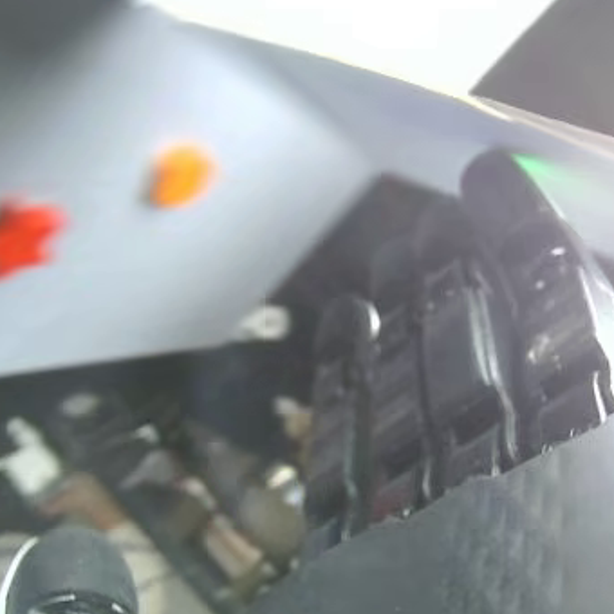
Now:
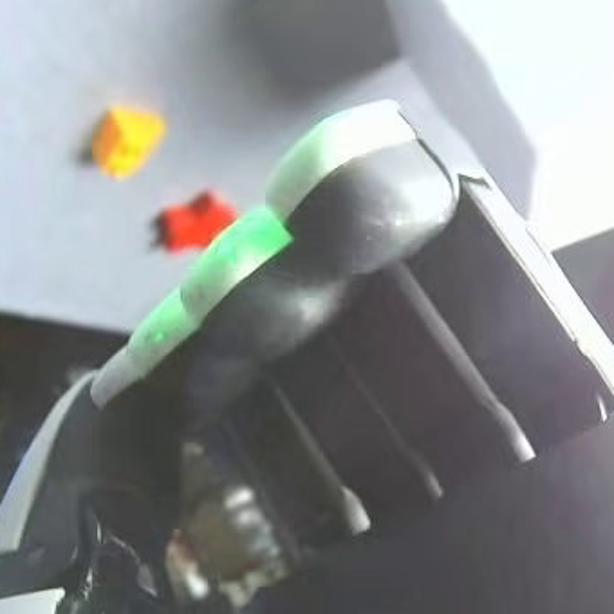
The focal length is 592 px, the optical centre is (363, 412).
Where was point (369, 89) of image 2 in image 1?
[142, 11]
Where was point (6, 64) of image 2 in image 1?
out of view
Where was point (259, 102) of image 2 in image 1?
out of view
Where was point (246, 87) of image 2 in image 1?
out of view
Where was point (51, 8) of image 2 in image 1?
out of view
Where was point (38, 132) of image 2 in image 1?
out of view
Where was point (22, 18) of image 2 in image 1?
out of view
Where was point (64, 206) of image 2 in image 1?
out of view
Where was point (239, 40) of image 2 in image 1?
out of view
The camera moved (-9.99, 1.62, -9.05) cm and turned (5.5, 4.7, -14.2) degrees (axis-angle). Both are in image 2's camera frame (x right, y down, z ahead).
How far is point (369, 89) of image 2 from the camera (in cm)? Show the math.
Match in image 1: (142, 11)
Lens distortion: small
Without the rotation = (142, 11) rotated by (-5.5, -4.7, 14.2) degrees = (197, 34)
Parallax in x = 197 − 369 = -172 px
Pixels from centre = 197 − 363 = -166 px
Depth = (focal length × move right − pixels from centre × move ahead) ÷ parallax = (592 × (-9.99) − (-166) × (-9.05)) ÷ (-172) = (-5914.08 − 1502.3) ÷ (-172) = -7416.38 ÷ (-172) = 43.1 cm
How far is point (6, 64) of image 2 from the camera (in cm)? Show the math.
Match in image 1: out of view, so can't triangulate
Depth ≈ 27.4 cm
